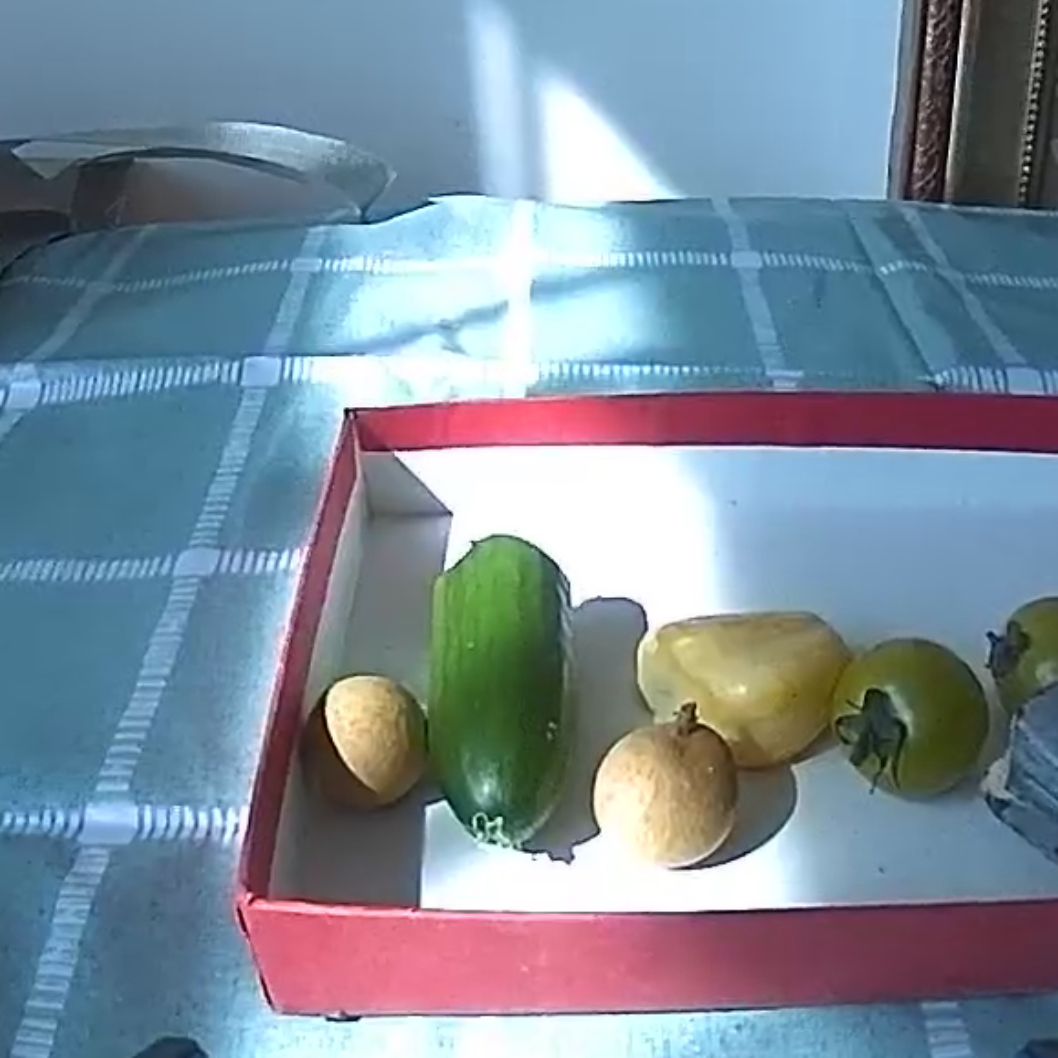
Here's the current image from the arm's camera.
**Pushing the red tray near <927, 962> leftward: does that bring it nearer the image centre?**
Yes.

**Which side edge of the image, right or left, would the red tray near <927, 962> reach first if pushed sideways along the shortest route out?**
Right.

